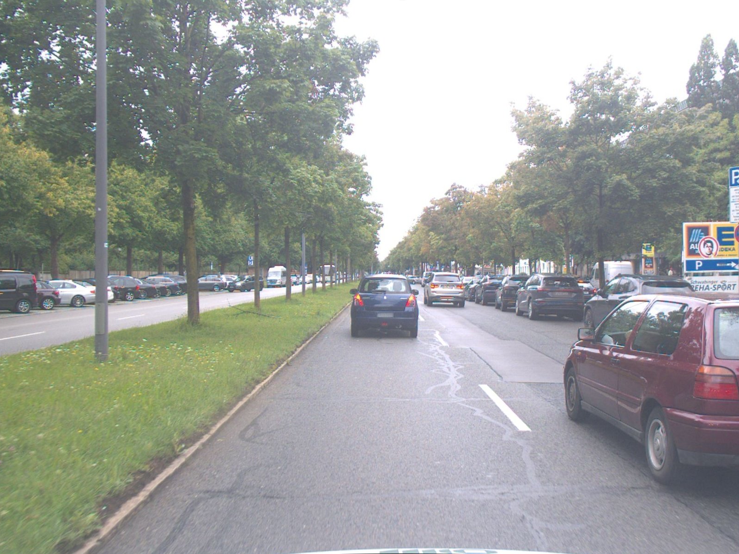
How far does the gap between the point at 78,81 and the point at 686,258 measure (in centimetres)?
1553

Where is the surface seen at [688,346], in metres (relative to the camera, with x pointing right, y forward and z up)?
(2.65, 6.10, -0.56)

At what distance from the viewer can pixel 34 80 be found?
14.5 m

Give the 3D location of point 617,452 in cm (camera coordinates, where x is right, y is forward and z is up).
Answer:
(218, 647, -147)

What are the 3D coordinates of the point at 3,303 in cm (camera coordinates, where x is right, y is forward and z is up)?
(-1634, 3401, -112)

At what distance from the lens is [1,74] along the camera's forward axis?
548 inches

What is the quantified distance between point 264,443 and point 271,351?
6175 millimetres

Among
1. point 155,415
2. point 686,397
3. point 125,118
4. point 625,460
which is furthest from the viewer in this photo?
point 125,118

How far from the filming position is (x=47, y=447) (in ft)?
18.2

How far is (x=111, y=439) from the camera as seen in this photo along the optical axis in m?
5.80

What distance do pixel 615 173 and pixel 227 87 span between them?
50.4 feet

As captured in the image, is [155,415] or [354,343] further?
[354,343]

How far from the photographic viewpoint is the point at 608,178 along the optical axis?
2421cm

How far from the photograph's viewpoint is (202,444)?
21.5ft

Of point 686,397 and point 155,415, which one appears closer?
point 686,397

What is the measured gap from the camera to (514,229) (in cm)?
3929

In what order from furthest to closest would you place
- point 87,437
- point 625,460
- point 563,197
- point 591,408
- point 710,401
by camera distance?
point 563,197 → point 591,408 → point 625,460 → point 87,437 → point 710,401

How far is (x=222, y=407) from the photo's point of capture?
7.67 m

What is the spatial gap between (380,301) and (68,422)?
37.7 feet

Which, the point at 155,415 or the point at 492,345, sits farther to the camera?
the point at 492,345

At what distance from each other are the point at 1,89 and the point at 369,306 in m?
8.64

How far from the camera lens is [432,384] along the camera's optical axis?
10.4 metres

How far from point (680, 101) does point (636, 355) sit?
23877mm
